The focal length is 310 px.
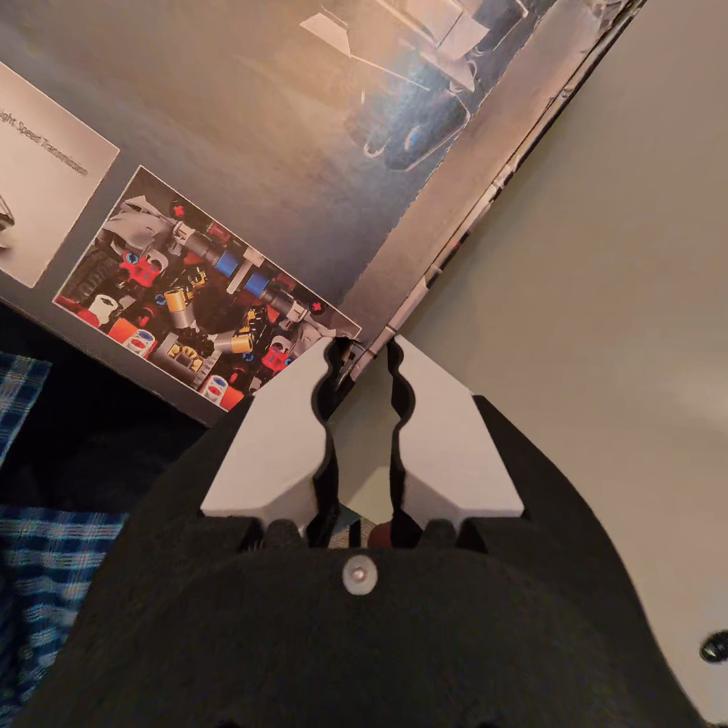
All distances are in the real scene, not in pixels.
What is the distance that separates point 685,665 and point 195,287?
1.476 ft

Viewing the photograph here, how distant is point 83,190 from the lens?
10.8 cm

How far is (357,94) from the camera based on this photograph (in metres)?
0.105

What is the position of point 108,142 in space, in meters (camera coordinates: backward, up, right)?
(-0.106, 0.077, -0.088)

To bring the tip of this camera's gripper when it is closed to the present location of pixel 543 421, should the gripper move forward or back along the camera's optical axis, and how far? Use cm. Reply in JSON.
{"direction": "forward", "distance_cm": 5.1}

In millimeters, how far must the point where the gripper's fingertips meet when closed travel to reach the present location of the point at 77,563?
297

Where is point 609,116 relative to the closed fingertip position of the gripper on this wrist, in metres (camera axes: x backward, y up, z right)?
(-0.015, 0.121, 0.134)

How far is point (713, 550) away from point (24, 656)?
525 mm

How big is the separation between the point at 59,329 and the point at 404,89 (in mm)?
153

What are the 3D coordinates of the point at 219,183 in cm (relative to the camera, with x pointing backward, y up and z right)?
(-11.0, 6.5, -5.2)

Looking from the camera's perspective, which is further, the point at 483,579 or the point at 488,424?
the point at 488,424

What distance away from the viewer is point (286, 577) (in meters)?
0.049

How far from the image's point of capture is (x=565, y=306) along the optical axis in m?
0.188

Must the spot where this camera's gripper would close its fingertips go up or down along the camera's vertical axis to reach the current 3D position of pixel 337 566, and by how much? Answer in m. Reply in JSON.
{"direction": "down", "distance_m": 0.048}

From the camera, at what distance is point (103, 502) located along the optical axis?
26.6 cm

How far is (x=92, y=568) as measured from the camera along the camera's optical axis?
244mm

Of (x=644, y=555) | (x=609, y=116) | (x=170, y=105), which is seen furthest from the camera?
(x=644, y=555)

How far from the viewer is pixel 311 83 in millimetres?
104

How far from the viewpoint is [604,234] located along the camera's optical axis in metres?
0.180

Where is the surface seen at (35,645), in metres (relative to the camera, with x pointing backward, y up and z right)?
(-0.232, -0.214, -0.250)

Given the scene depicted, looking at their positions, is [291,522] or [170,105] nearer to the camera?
[291,522]

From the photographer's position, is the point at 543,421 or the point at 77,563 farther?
the point at 77,563

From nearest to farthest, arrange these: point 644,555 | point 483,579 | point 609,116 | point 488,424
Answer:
point 483,579, point 488,424, point 609,116, point 644,555

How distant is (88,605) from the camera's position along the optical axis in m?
0.049

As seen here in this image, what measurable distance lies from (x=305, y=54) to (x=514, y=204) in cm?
12.9

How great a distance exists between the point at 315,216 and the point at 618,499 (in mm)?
270

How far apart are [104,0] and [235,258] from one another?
3.38 inches
